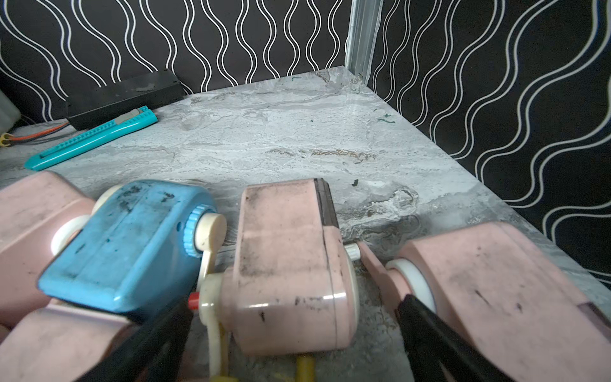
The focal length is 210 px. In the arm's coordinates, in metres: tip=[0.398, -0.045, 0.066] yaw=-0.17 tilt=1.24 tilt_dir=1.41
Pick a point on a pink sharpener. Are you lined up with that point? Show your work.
Pink sharpener: at (284, 247)
Where the gripper would land if lowered vertically: (299, 310)
Gap right in the image ≈ -0.008 m
Gap up in the image ≈ 0.025 m
Image right, in the arm's axes = (cos(yaw), sin(yaw)) = (cos(-0.17), sin(-0.17)) = (0.986, -0.169)
Image up, in the arm's axes = (-sin(yaw), cos(yaw)) = (0.169, 0.986)
Move = gap right × image right + gap up × image up = -0.008 × (0.986, -0.169) + 0.025 × (0.169, 0.986) = (-0.004, 0.026) m
Target = tip + move = (0.398, -0.045) + (-0.004, 0.026) = (0.394, -0.019) m
Length of the move = √((-0.004)² + 0.026²) = 0.026 m
Lined up (within 0.02 m)? 0.026 ≥ 0.02, so no
